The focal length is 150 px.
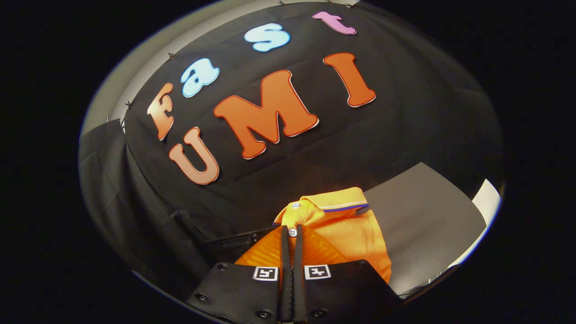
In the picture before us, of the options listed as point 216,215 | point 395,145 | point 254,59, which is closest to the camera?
point 254,59

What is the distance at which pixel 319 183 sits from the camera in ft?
2.282

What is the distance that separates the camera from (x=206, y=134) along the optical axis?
0.575 metres

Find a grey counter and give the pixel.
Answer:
[427, 216]

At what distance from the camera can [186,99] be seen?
0.497 meters

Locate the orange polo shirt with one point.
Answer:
[346, 234]

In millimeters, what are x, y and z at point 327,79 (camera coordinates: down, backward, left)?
(-404, -492, -147)

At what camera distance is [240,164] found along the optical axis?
2.112 feet

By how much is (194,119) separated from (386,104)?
0.920 metres

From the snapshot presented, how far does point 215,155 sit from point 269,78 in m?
0.468

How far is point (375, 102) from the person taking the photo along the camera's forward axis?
0.525 metres

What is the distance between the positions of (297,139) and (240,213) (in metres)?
0.588

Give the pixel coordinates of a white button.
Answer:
[292,232]

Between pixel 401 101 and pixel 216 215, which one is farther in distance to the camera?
pixel 216 215

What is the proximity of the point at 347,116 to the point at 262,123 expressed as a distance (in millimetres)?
364

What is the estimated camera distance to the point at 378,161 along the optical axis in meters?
0.653

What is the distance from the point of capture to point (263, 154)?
625mm

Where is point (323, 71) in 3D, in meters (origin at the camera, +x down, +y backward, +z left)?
(-0.448, -0.475, -0.133)

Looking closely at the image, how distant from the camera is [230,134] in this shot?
0.579m

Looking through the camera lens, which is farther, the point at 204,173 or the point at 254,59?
the point at 204,173
